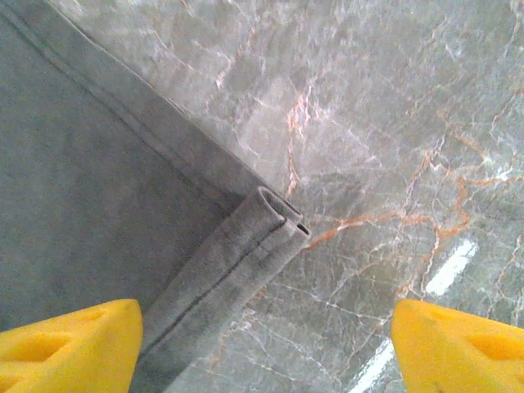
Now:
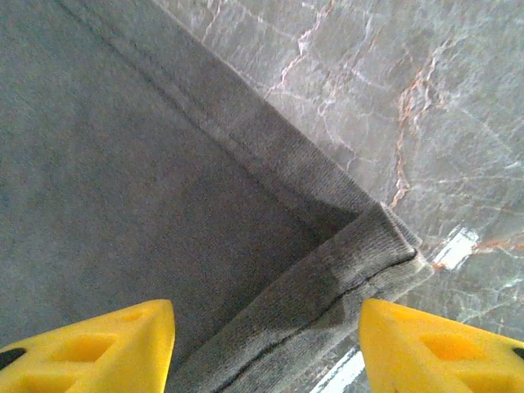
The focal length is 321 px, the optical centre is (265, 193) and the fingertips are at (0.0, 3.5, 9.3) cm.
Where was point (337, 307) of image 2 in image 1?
[241, 266]
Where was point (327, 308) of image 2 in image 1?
[233, 267]
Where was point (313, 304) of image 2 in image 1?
[223, 264]
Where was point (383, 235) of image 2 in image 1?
[258, 208]
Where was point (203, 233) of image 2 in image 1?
[152, 222]
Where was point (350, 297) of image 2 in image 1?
[249, 258]
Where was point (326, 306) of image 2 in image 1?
[232, 265]
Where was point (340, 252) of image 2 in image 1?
[233, 223]
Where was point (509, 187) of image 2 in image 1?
[370, 175]
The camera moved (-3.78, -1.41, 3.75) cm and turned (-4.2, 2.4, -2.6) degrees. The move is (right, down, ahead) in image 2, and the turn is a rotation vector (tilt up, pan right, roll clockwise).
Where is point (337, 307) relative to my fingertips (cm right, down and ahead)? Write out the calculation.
Same point in image 1: (241, 266)
Lens distortion: small
With the camera's turn undone = (241, 266) rotated by (4.2, -2.4, 2.6) degrees = (225, 240)
Shift in x = 225 - 337 = -112 px
Pixels from centre = 225 - 265 = -40 px
Depth = (focal length × move right - pixels from centre × move ahead) / shift = (321 × (-3.78) - (-40) × 3.75) / (-112) = (-1213.38 - (-150)) / (-112) = -1063.38 / (-112) = 9.5 cm
Right of the camera = (x - centre x) × depth / focal length = (337 - 265) × 9.5 / 321 = 2.1 cm
Down from the camera = (y - centre y) × depth / focal length = (307 - 193) × 9.5 / 321 = 3.4 cm
Offset = (right, down, depth) - fingertips = (2.1, 3.4, 9.5) - (0.0, 3.5, 9.3) = (2.1, -0.1, 0.2) cm
Between the fingers? maybe
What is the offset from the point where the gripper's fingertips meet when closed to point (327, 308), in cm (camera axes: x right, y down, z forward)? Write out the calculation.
Same point in image 1: (233, 267)
Lens distortion: small
With the camera's turn undone = (233, 267) rotated by (4.2, -2.4, 2.6) degrees = (217, 241)
Shift in x = 217 - 327 = -110 px
Pixels from centre = 217 - 265 = -48 px
Depth = (focal length × move right - pixels from centre × move ahead) / shift = (321 × (-3.78) - (-48) × 3.75) / (-110) = (-1213.38 - (-180)) / (-110) = -1033.38 / (-110) = 9.4 cm
Right of the camera = (x - centre x) × depth / focal length = (327 - 265) × 9.4 / 321 = 1.8 cm
Down from the camera = (y - centre y) × depth / focal length = (308 - 193) × 9.4 / 321 = 3.4 cm
Offset = (right, down, depth) - fingertips = (1.8, 3.4, 9.4) - (0.0, 3.5, 9.3) = (1.8, -0.1, 0.1) cm
Between the fingers? yes
